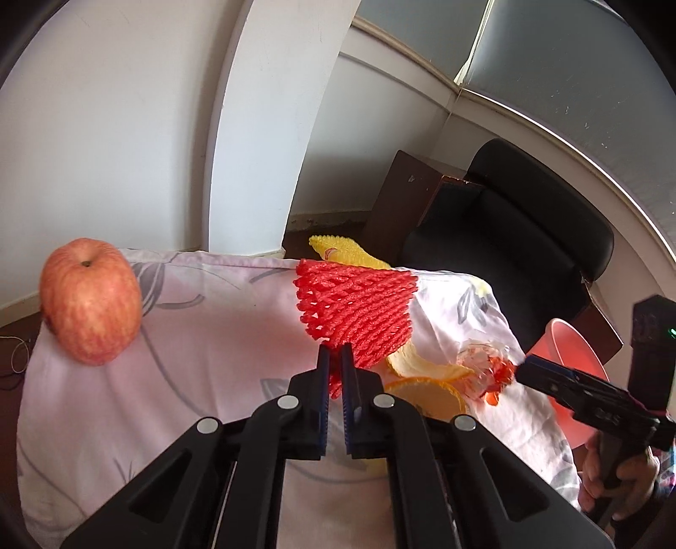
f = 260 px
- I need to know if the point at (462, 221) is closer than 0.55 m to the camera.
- Nope
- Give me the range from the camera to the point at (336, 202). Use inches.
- Its depth is about 49.4 in.
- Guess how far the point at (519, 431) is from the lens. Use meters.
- Roughly 0.184 m.
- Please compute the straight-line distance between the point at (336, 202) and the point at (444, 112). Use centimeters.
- Straight line: 85.8 cm.
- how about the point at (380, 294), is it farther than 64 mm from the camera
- Yep
